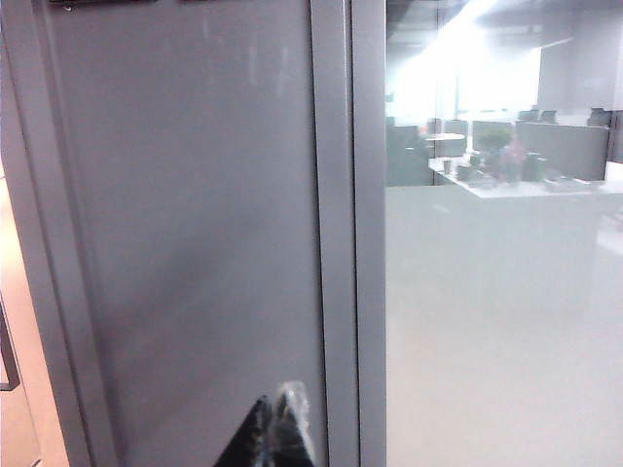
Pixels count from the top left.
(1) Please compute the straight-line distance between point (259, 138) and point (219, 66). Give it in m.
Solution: About 0.061 meters
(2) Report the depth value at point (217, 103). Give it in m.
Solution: About 0.347 meters
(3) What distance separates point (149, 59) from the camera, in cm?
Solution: About 34.0 centimeters
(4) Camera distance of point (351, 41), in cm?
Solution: About 32.8 centimeters
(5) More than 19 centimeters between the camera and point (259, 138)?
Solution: Yes
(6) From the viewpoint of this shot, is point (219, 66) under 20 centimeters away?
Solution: No
